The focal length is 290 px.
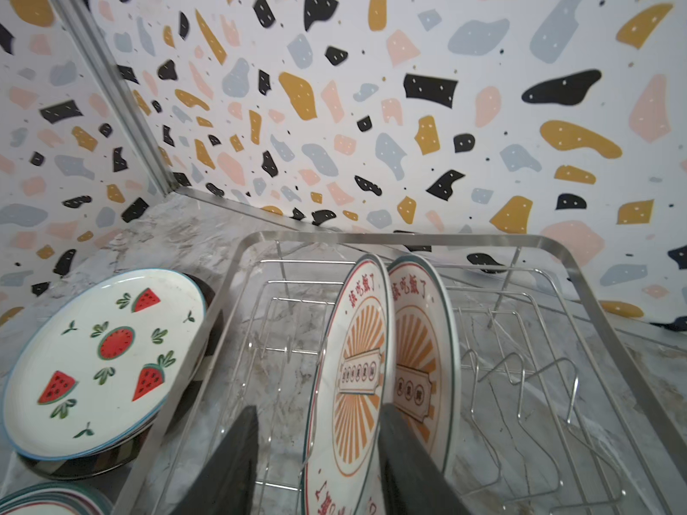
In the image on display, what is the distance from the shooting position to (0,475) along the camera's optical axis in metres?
0.258

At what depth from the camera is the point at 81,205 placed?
48.2 centimetres

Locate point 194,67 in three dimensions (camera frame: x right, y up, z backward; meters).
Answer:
(-0.217, 0.258, -0.398)

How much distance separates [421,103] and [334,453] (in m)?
0.317

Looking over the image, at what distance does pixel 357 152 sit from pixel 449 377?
0.999 ft

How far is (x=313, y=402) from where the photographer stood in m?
0.264

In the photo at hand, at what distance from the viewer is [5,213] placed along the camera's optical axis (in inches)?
15.60

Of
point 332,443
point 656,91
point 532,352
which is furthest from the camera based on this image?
point 532,352

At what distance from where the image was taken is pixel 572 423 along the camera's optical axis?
0.918 feet

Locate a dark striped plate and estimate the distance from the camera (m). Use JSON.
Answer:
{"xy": [100, 466], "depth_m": 0.241}

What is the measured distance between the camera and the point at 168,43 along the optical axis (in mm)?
388

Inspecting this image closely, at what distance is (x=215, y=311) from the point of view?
9.50 inches

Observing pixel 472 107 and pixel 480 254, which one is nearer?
pixel 472 107

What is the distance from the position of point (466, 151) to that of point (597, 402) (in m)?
0.259

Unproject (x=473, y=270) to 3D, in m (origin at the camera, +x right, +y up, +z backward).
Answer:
(0.176, -0.016, -0.412)

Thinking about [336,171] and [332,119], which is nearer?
[332,119]

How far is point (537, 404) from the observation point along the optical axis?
0.290 meters

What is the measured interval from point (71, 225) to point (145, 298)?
283mm
